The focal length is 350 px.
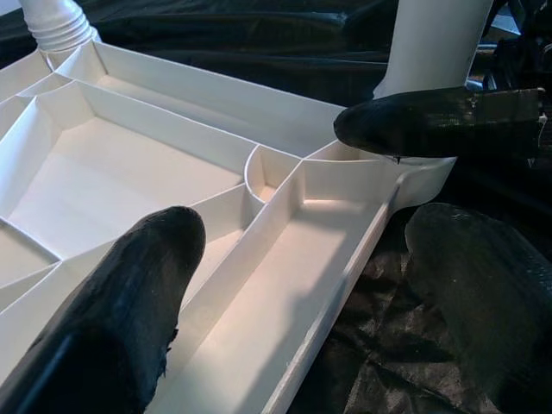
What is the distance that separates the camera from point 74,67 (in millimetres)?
261

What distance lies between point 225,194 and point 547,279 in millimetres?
124

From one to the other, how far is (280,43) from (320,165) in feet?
0.58

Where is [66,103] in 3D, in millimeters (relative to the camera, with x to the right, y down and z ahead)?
(-148, -74, 243)

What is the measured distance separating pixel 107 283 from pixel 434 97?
117 millimetres

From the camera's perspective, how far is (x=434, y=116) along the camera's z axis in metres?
0.12

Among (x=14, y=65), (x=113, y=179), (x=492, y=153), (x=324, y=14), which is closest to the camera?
(x=492, y=153)

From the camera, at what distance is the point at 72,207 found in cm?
19.4

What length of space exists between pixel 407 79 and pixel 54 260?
0.18 m

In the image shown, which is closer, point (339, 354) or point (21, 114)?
point (339, 354)

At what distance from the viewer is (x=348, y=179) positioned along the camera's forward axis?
6.49 inches

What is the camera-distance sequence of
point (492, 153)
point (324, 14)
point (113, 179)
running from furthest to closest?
point (324, 14)
point (113, 179)
point (492, 153)

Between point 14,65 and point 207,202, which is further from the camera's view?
point 14,65

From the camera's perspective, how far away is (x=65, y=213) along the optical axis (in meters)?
0.19

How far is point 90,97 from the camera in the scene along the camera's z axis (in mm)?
244

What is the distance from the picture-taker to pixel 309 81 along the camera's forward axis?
9.89 inches

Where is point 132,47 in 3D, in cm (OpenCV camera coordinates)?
(-12.9, -14.2, 30.6)

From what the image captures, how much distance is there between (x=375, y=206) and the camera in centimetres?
17.0

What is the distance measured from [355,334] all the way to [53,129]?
234 millimetres

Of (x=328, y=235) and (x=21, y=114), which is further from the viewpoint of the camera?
(x=21, y=114)

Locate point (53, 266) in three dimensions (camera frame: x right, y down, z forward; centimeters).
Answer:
(-8.7, 2.3, 13.3)

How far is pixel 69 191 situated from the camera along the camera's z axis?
0.667 feet

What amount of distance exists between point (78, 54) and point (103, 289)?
272 mm
